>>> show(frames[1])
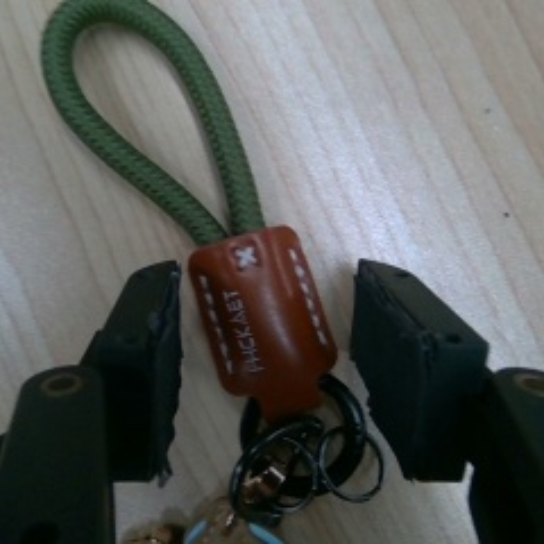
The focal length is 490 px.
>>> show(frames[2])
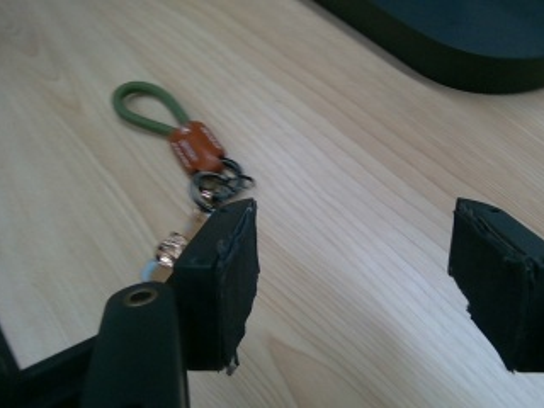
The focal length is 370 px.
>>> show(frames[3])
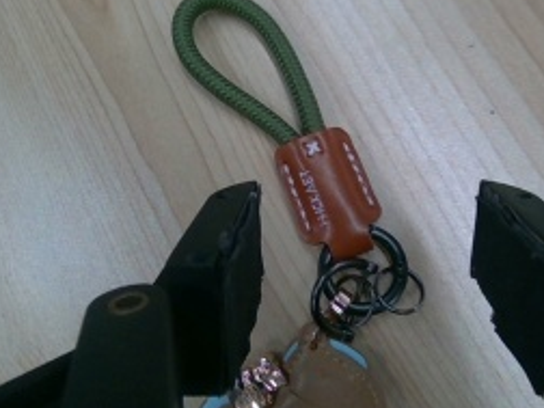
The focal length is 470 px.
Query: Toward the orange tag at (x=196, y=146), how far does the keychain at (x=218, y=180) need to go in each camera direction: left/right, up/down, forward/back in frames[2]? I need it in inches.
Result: left by 0.6 in; up by 0.8 in; forward by 0.3 in
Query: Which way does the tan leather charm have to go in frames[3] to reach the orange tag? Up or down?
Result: up
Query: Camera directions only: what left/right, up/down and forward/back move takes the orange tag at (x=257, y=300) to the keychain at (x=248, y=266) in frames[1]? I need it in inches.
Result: left by 0.1 in; up by 0.3 in; forward by 0.0 in
